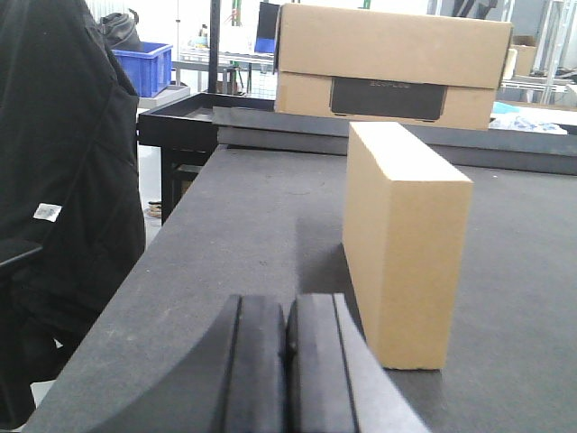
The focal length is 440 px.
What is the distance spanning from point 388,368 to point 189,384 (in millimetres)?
304

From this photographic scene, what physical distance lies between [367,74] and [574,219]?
0.462 meters

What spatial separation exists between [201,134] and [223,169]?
609mm

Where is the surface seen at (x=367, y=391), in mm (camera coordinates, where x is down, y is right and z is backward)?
(32, 15, -75)

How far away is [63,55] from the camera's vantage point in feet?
2.571

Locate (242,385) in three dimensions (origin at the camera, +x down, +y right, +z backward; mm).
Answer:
(32, -6, -76)

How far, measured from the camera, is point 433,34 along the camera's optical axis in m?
0.908

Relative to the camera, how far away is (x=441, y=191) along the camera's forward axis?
299 mm

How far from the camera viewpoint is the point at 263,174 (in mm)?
803

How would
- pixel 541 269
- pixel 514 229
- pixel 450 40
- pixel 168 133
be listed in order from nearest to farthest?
pixel 541 269 → pixel 514 229 → pixel 450 40 → pixel 168 133

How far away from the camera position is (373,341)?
13.49 inches

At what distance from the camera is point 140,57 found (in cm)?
151.5

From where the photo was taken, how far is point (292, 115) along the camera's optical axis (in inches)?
36.93

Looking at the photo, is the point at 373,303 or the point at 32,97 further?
the point at 32,97

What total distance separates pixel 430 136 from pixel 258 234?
0.550m

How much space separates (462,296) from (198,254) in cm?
28.1

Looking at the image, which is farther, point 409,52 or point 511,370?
point 409,52

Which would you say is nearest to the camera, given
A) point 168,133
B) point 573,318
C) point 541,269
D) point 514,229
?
point 573,318

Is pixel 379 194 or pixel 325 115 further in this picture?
pixel 325 115

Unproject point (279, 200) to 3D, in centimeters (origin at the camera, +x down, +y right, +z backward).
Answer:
(0.5, 0.4, -67.8)

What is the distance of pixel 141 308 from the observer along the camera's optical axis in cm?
40.0

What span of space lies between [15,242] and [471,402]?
69.9 cm

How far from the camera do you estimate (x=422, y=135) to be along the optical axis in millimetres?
943
